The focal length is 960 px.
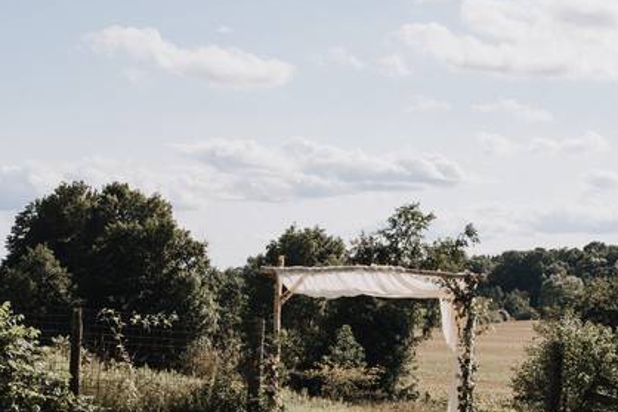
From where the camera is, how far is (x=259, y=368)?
14979mm

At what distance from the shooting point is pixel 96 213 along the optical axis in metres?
44.3

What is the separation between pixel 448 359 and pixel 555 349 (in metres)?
23.5

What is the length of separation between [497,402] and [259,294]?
15229mm

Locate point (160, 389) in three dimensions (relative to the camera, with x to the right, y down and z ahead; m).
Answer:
(-2.42, 3.00, 15.65)

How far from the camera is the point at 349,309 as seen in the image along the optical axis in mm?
28417

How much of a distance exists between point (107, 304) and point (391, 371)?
16.7 meters

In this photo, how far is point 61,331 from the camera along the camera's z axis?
682 inches

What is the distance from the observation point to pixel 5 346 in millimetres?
15215

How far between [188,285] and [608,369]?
27632 mm

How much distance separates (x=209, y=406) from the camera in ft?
50.7

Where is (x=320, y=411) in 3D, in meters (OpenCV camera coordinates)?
(0.24, 4.31, 19.95)

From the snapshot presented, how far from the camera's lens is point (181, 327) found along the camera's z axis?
1556 inches

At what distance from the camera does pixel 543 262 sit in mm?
67896

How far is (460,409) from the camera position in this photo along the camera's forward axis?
44.3ft

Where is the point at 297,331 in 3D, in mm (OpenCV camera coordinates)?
(-305, 3572, 27147)

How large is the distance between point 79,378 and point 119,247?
26487 mm
